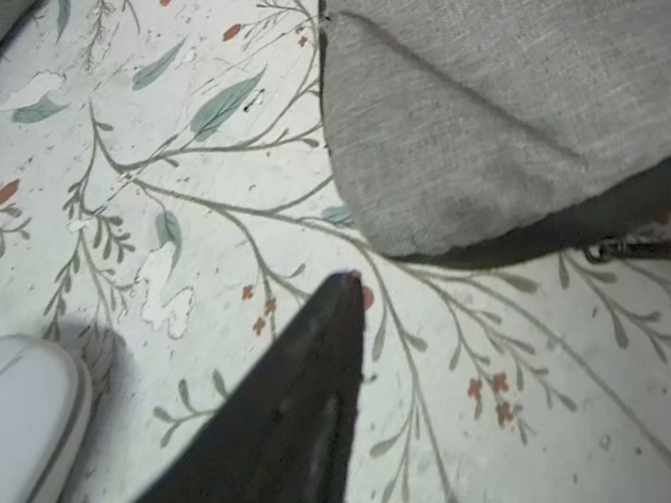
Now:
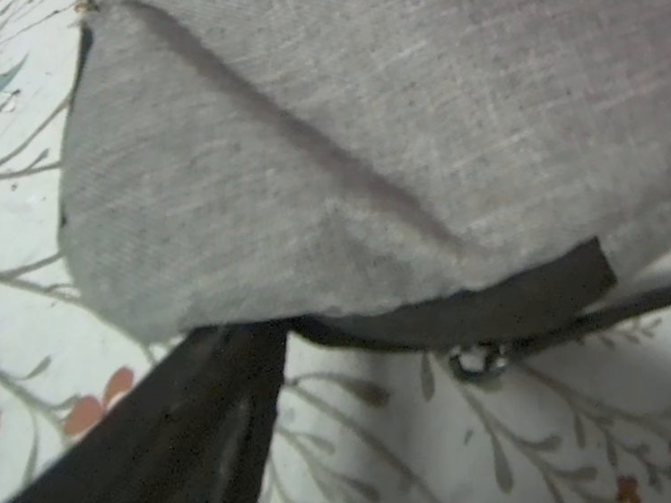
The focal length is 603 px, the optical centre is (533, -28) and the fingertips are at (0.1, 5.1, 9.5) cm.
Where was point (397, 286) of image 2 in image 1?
[546, 196]
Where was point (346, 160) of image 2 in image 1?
[505, 112]
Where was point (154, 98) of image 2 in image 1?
[378, 75]
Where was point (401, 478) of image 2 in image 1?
[549, 339]
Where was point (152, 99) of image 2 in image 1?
[377, 76]
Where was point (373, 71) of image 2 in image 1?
[519, 51]
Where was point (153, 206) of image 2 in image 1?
[390, 141]
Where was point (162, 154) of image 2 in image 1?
[390, 110]
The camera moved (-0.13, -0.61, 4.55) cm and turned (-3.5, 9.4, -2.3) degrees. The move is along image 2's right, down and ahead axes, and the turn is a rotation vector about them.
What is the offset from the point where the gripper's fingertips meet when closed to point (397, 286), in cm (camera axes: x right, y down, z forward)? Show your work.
In image 1: (546, 196)
Lens distortion: small
With the camera's turn undone = (546, 196) rotated by (3.5, -9.4, 2.3) degrees = (439, 155)
Shift in y = 155 - 286 = -131 px
Pixels from centre = 155 - (-28) = 183 px
Depth = (focal length * move down - pixels from centre * move ahead) / shift = (603 * (-0.61) - 183 * 4.55) / (-131) = (-367.83 - 832.65) / (-131) = -1200.48 / (-131) = 9.2 cm
Right of the camera ≈ -2.1 cm
Down from the camera ≈ 4.5 cm
From the fingertips = (right, down, depth) - fingertips = (-2.1, 4.5, 9.2) - (0.1, 5.1, 9.5) = (-2.2, -0.6, -0.3) cm
Would the fingertips close on that exact spot? maybe
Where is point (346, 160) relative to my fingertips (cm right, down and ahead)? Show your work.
In image 1: (505, 112)
Lens distortion: small
With the camera's turn undone = (505, 112) rotated by (3.5, -9.4, 2.3) degrees = (400, 73)
Shift in y = 73 - 160 = -87 px
Pixels from centre = 73 - (-28) = 101 px
Depth = (focal length * move down - pixels from centre * move ahead) / shift = (603 * (-0.61) - 101 * 4.55) / (-87) = (-367.83 - 459.55) / (-87) = -827.38 / (-87) = 9.5 cm
Right of the camera ≈ -3.0 cm
Down from the camera ≈ 2.8 cm
From the fingertips = (right, down, depth) - fingertips = (-3.0, 2.8, 9.5) - (0.1, 5.1, 9.5) = (-3.1, -2.3, 0.0) cm
Would the fingertips close on that exact spot? no
